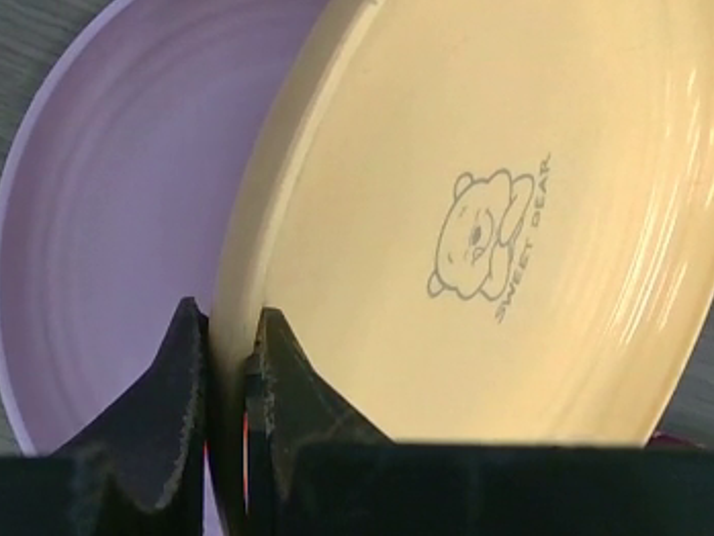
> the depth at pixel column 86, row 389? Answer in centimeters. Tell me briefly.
In camera coordinates, pixel column 86, row 389 has a depth of 23.2 centimeters.
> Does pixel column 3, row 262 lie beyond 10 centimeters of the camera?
Yes
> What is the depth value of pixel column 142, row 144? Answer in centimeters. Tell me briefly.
From the viewpoint of this photo, pixel column 142, row 144 is 23.5 centimeters away.
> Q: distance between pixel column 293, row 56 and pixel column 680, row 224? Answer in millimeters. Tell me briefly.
A string stretched from pixel column 293, row 56 to pixel column 680, row 224 would measure 127 millimeters.
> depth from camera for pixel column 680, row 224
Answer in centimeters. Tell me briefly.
From the viewpoint of this photo, pixel column 680, row 224 is 24.9 centimeters away.
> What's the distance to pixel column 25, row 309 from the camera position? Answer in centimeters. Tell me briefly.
Pixel column 25, row 309 is at a depth of 22.4 centimeters.
